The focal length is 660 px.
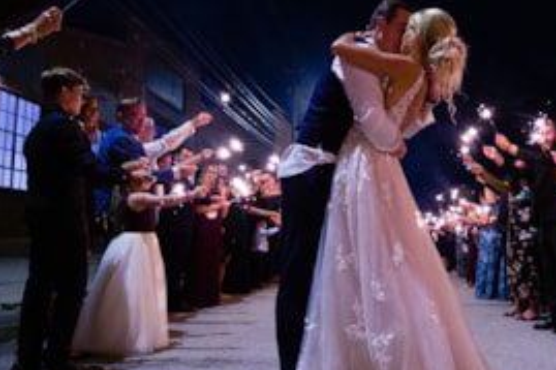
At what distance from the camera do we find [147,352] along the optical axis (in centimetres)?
638

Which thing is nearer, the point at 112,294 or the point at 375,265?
the point at 375,265

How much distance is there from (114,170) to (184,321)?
14.2 ft

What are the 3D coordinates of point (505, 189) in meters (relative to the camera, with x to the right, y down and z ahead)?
(3.77, 0.07, 10.38)

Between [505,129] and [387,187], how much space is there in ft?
168

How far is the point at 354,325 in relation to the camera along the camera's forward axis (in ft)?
11.4

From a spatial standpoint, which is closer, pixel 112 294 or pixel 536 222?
pixel 112 294

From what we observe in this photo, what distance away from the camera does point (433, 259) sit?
3.66 metres

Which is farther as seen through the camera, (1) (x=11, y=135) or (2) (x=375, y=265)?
(1) (x=11, y=135)

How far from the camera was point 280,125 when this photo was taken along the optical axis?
5259 centimetres

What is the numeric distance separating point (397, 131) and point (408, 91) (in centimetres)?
23

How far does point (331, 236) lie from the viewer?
3.63 m

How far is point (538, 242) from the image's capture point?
26.3 ft

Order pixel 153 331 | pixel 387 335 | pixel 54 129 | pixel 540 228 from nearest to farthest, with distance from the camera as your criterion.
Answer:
1. pixel 387 335
2. pixel 54 129
3. pixel 153 331
4. pixel 540 228

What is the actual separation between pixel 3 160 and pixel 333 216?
2283cm

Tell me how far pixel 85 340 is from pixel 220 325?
241 centimetres

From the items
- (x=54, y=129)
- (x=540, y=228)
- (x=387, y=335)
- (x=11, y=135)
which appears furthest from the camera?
(x=11, y=135)

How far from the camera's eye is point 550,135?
7.76 meters

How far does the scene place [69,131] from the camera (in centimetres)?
513

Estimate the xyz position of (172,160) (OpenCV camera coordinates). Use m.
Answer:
(-1.51, -0.37, 10.34)

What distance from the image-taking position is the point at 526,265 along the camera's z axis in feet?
30.4

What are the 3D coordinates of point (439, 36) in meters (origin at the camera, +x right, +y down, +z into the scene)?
(0.92, -0.85, 3.63)

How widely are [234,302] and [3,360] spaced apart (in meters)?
6.71
